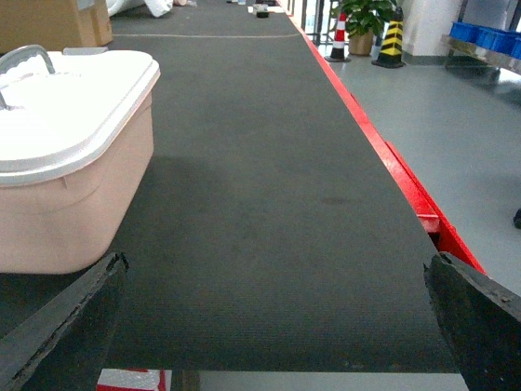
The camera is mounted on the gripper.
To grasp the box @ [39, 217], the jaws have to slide left.
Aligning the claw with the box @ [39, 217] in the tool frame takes 18.3 centimeters to the left and 11.6 centimeters down.
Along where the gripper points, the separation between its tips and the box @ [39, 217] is 17.9 centimeters.
